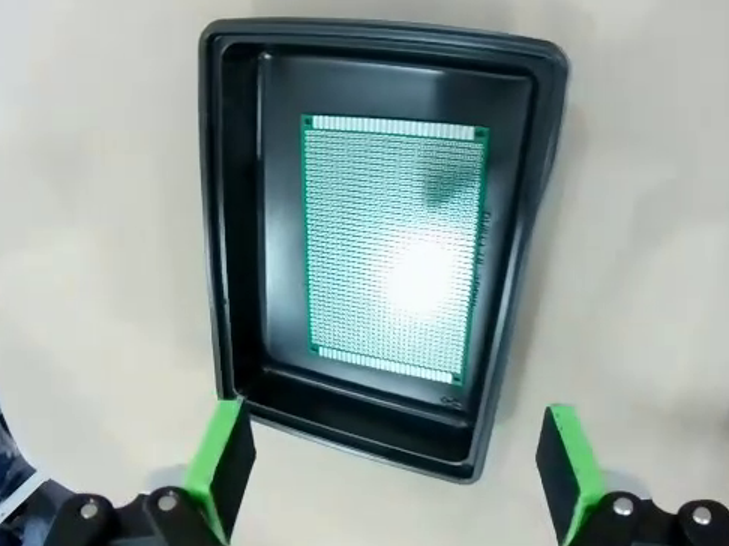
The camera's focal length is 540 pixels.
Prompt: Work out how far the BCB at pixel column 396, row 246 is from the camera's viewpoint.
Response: Roughly 23.2 cm

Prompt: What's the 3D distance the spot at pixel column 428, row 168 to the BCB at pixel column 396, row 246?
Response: Roughly 3.8 cm

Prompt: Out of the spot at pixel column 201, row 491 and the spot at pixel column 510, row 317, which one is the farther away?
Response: The spot at pixel column 510, row 317

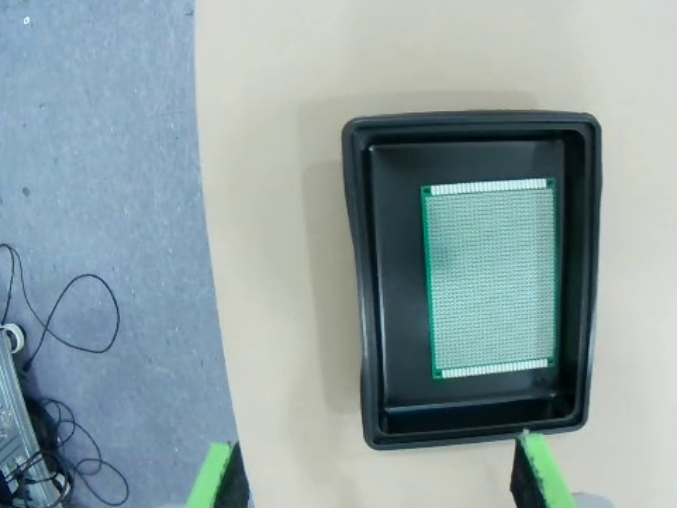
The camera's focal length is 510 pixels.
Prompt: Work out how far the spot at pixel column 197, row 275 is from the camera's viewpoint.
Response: Roughly 120.1 cm

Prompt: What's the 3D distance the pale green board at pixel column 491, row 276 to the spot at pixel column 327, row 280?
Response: Roughly 9.7 cm

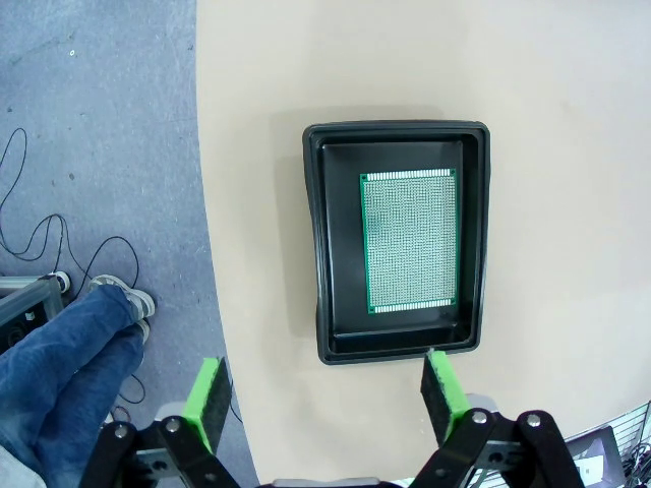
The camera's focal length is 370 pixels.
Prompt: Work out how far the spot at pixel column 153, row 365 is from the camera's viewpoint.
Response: Roughly 130.2 cm

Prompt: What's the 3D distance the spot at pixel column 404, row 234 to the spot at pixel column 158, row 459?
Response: Roughly 24.7 cm

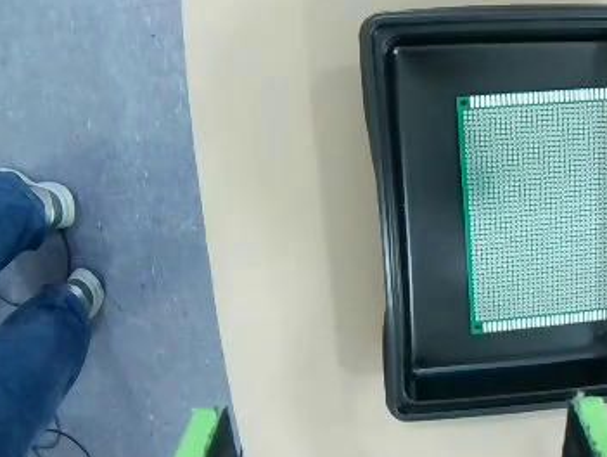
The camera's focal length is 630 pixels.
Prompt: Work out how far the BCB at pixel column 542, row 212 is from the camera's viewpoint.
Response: Roughly 28.3 cm

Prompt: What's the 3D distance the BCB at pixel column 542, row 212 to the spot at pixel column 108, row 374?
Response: Roughly 125.9 cm

